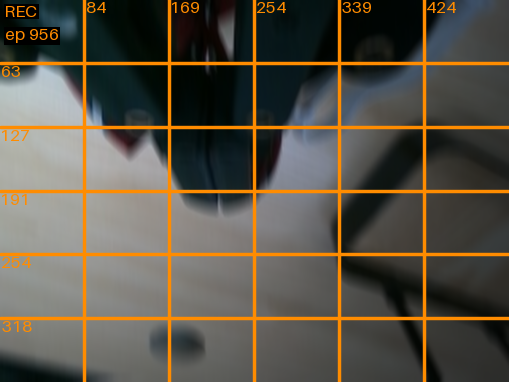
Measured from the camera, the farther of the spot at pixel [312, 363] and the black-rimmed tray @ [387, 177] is the spot at pixel [312, 363].
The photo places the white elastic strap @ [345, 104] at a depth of 18.0cm.
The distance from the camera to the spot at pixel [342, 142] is 19.3cm.
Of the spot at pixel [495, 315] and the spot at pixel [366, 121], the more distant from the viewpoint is the spot at pixel [495, 315].
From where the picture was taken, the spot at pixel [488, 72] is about 17.3cm away.
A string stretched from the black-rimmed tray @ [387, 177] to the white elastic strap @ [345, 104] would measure 4.5cm.
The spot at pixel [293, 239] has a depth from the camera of 23.4cm.
